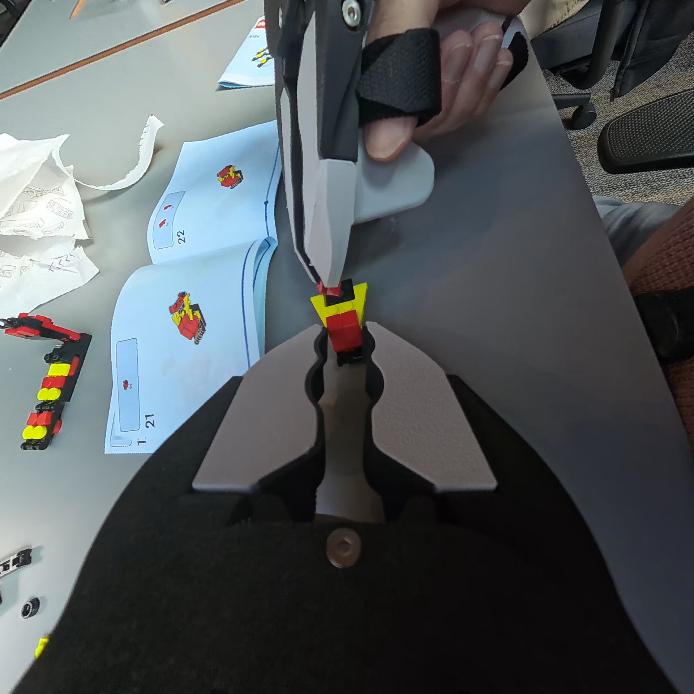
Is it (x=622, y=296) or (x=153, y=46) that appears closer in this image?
(x=622, y=296)

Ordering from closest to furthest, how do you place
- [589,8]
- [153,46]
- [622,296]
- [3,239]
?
[622,296]
[3,239]
[153,46]
[589,8]

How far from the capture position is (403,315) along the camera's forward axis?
6.23 inches

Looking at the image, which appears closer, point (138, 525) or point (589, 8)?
point (138, 525)

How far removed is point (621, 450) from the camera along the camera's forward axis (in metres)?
0.116

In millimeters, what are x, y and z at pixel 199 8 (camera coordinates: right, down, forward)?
(-182, -418, 360)

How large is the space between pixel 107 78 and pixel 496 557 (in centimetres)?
57.4

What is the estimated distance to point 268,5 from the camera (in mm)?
132

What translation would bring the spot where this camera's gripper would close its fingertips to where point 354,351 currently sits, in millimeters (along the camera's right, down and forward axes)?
(4, 12, 3)

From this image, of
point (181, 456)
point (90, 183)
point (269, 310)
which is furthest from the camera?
point (90, 183)

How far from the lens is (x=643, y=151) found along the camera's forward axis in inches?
10.85

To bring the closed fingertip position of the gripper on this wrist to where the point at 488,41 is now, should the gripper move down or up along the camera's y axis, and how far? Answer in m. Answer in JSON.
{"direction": "up", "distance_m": 0.119}

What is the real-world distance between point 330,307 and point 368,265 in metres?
0.043

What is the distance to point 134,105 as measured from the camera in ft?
1.042

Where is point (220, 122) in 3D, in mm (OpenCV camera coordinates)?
(-115, -204, 265)

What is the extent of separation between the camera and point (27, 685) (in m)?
0.039

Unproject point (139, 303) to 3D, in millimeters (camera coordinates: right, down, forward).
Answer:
(-129, -27, 182)

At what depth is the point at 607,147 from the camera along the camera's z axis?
0.956ft

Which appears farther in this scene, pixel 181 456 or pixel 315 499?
pixel 315 499

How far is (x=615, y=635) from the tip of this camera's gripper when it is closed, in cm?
12.0

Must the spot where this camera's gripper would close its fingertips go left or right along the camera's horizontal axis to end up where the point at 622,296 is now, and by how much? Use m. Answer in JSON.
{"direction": "right", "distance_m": 0.127}

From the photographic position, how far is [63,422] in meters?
0.190

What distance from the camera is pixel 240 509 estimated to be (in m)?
0.060

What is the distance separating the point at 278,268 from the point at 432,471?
0.162 metres

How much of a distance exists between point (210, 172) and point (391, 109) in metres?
0.193

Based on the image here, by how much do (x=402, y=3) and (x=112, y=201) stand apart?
0.948ft

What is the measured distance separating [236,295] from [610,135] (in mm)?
400
